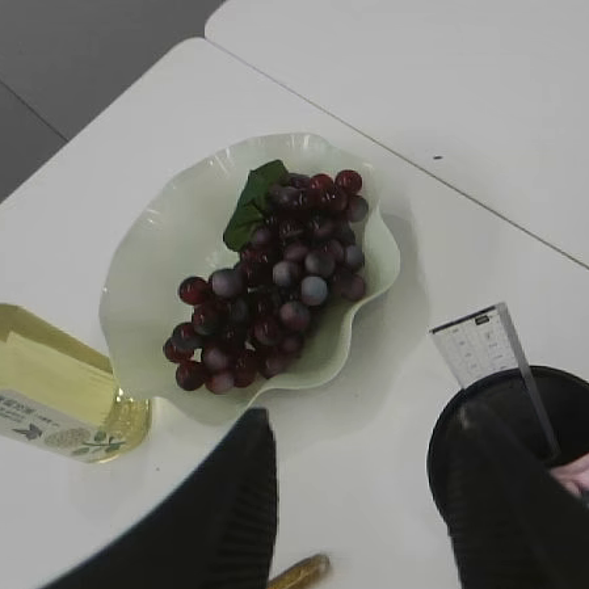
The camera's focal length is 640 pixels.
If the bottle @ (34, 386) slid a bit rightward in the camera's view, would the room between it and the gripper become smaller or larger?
Smaller.
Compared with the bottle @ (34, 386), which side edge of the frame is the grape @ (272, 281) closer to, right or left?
Right.
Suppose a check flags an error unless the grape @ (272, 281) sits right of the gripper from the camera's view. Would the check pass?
No.
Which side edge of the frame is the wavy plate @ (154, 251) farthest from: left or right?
Right.
